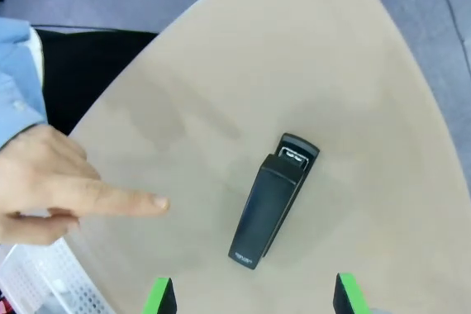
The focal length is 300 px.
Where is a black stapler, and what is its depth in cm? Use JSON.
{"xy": [284, 170], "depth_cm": 19.6}
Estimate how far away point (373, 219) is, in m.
0.24
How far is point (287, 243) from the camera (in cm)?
28.0
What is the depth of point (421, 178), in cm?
21.6
